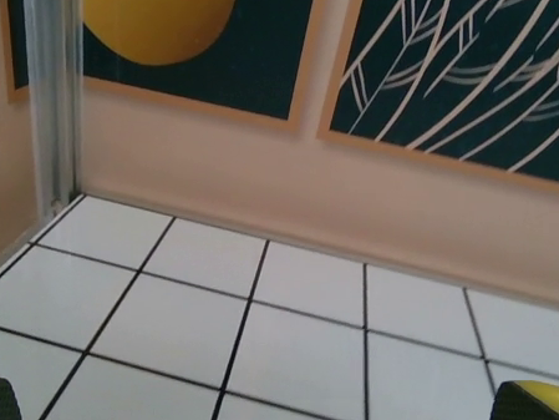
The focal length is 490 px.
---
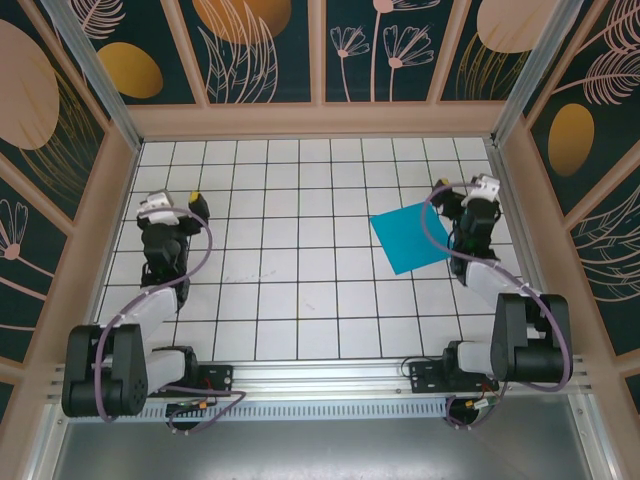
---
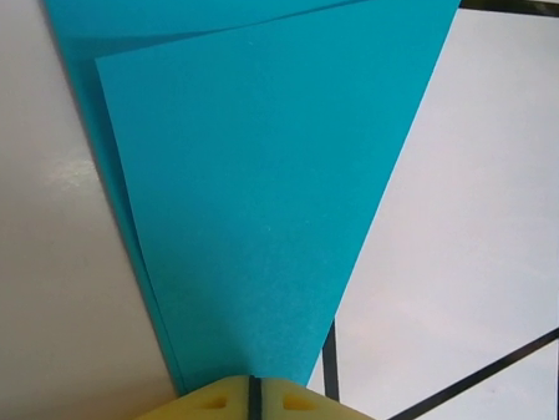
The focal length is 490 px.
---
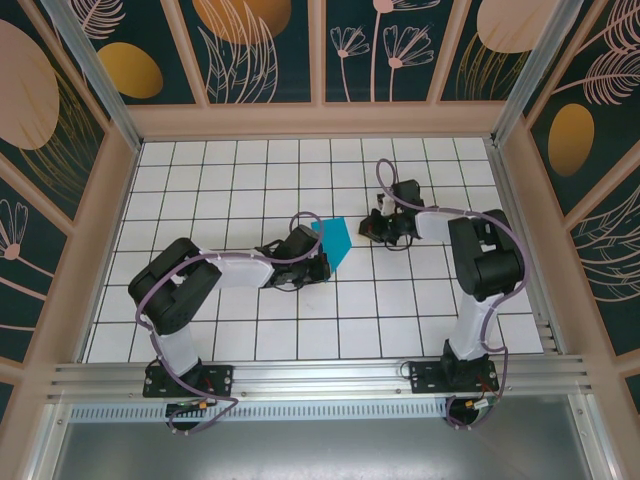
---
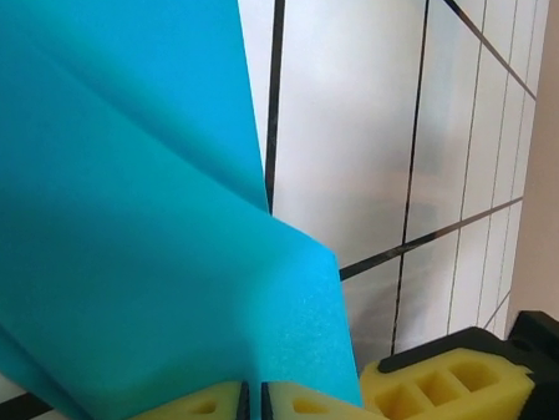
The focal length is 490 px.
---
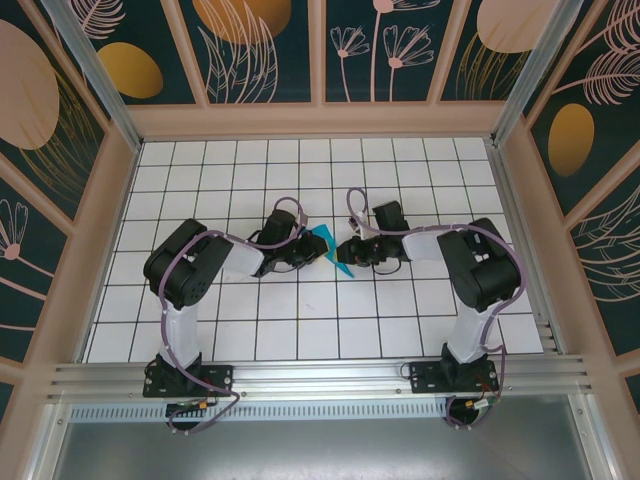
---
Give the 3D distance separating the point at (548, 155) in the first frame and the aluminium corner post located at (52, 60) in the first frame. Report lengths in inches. 18.6 inches
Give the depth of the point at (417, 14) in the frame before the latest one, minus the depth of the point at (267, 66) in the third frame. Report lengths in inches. 3.4 inches
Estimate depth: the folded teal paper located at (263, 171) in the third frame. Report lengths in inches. 3.7 inches
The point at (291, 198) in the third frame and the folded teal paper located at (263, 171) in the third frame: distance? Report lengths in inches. 0.3 inches
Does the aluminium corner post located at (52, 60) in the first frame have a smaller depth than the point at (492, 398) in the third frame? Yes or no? no
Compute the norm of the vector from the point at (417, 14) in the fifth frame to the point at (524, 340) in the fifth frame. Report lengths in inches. 4.5 inches
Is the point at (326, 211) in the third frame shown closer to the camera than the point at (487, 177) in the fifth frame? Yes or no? yes
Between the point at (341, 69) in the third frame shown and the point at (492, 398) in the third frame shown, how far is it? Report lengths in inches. 4.2 inches
